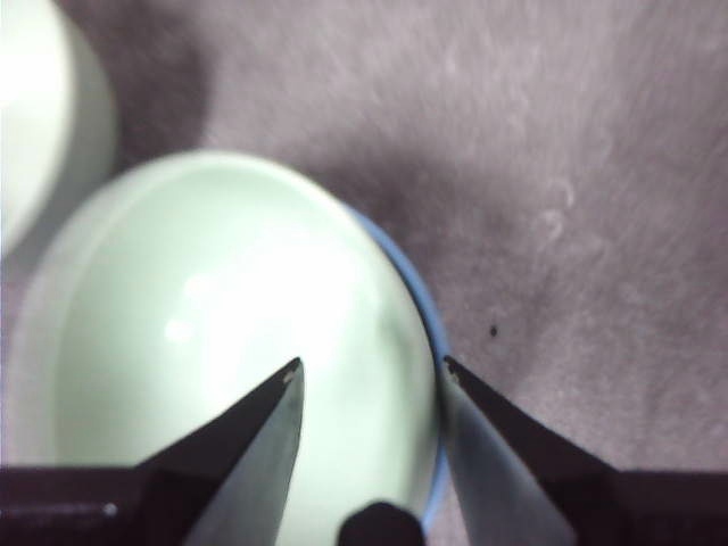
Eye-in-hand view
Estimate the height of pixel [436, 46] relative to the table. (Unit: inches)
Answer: 0.0 inches
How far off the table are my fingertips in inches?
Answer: 2.7 inches
